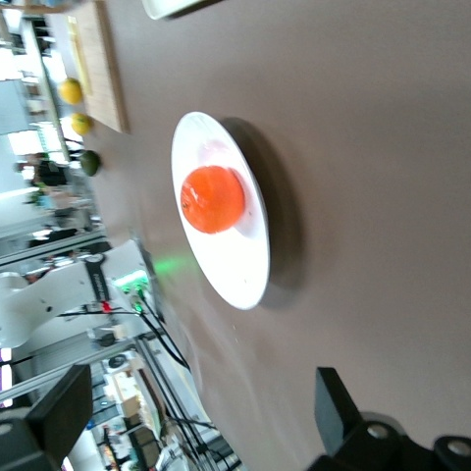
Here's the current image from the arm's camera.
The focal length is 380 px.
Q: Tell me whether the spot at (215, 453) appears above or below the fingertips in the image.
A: below
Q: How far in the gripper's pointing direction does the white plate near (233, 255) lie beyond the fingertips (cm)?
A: 29.6 cm
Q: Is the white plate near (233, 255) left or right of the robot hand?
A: right
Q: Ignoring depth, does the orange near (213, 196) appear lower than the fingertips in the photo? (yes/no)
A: no
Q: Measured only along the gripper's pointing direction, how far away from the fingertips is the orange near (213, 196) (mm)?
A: 235 mm
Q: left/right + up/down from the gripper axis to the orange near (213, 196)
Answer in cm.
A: 0.6 cm to the left, 7.4 cm up
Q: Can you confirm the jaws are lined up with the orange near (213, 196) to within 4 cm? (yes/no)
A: no
